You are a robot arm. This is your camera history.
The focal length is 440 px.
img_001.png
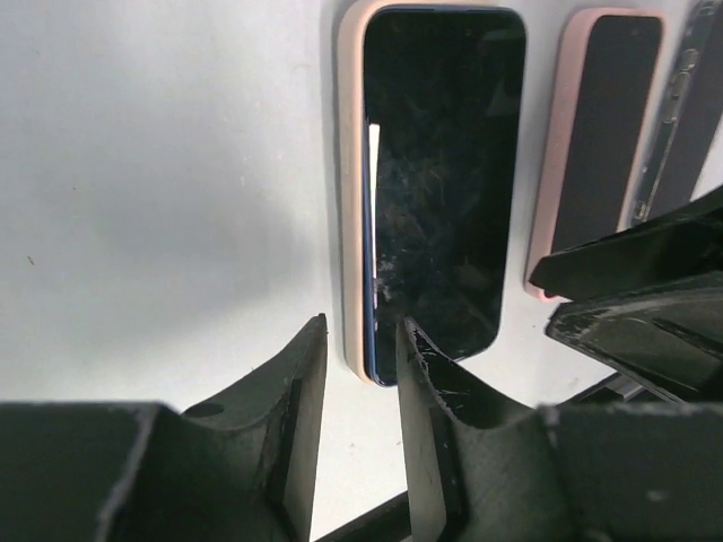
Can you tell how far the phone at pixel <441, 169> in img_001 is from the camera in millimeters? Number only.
173
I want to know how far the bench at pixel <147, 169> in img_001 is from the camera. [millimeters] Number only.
124
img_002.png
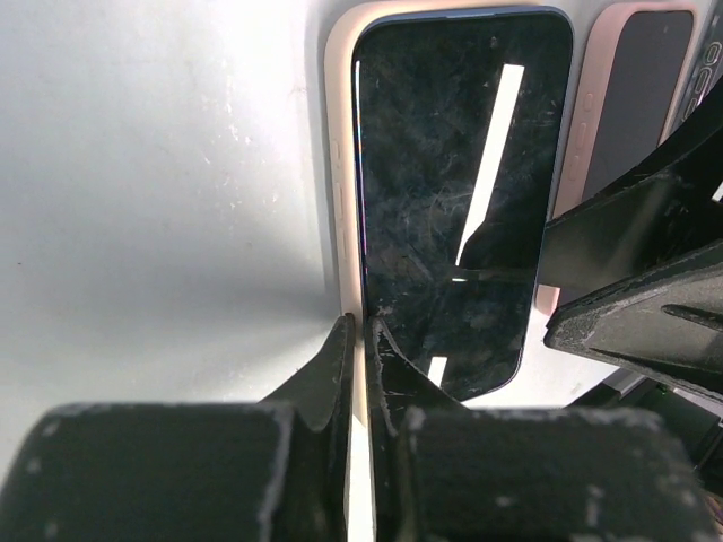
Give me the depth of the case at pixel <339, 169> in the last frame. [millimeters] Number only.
123
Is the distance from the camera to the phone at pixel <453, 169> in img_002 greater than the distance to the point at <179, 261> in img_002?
Yes
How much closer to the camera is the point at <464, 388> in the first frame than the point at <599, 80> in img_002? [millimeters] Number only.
93
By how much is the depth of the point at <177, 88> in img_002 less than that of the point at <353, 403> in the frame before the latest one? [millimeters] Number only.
114
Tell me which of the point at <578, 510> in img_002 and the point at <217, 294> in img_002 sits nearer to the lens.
point at <578, 510> in img_002
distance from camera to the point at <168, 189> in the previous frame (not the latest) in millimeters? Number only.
129
